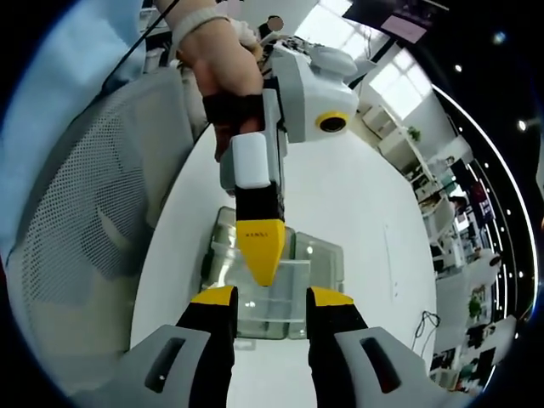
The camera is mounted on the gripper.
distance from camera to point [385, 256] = 433 millimeters.
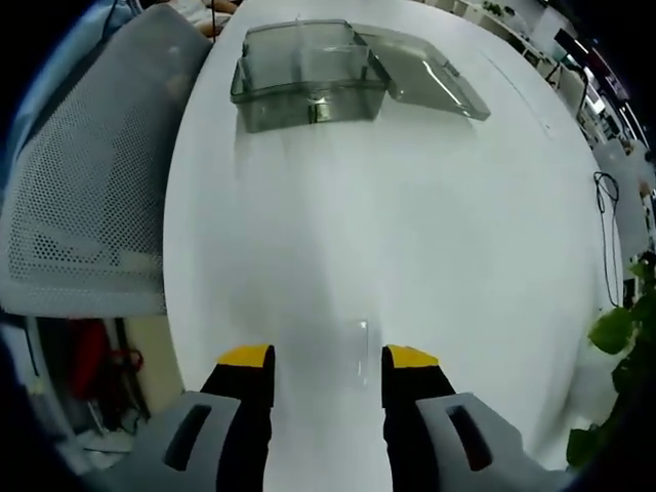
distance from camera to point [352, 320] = 131 millimeters.
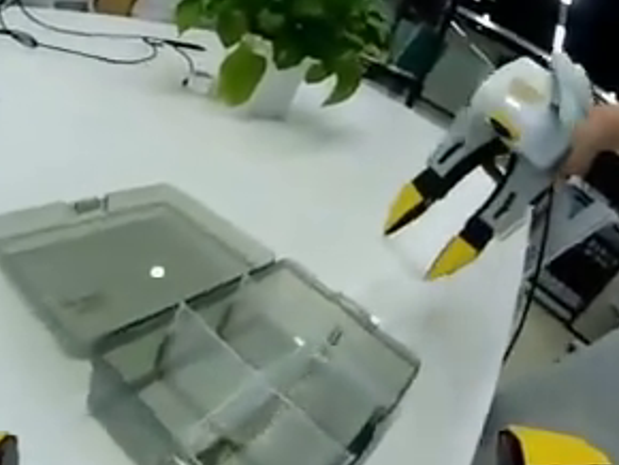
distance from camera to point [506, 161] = 342 millimeters.
